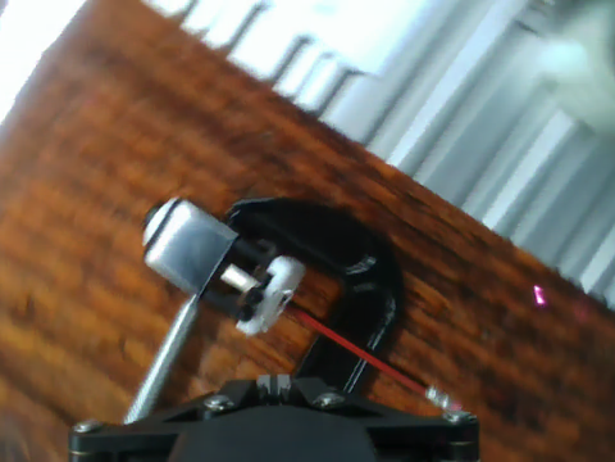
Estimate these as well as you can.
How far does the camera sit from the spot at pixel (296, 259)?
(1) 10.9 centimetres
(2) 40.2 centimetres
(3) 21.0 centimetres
2
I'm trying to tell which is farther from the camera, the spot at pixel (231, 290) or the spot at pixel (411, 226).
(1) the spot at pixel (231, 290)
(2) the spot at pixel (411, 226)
2
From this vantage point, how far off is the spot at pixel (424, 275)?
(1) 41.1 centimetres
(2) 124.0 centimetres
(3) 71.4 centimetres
1
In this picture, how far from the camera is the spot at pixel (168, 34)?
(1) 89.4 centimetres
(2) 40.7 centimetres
2
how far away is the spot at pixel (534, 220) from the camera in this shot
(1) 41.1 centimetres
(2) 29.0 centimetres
1
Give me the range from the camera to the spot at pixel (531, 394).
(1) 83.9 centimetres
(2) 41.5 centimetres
2
